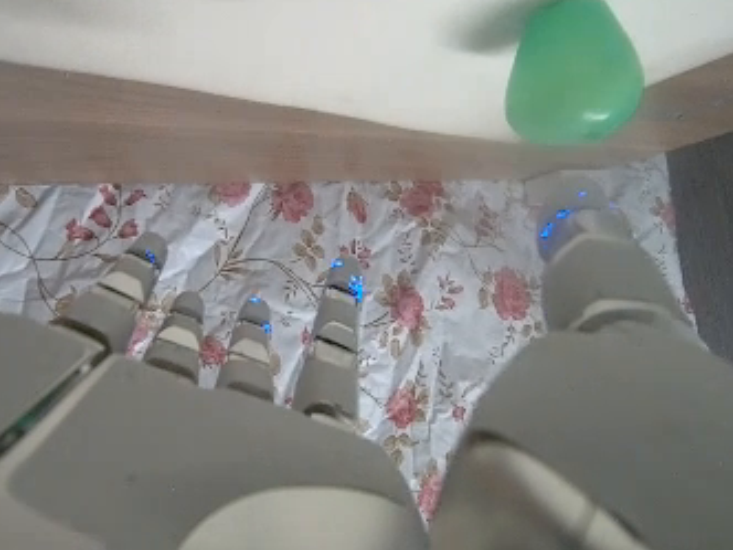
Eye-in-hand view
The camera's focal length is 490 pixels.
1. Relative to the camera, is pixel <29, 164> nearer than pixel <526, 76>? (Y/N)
N
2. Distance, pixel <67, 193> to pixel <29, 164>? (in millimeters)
85 mm
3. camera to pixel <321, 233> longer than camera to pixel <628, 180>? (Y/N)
N
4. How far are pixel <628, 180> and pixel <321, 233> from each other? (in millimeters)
680 mm
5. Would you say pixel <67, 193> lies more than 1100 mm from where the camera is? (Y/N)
N
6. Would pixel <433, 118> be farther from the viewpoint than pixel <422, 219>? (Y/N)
N
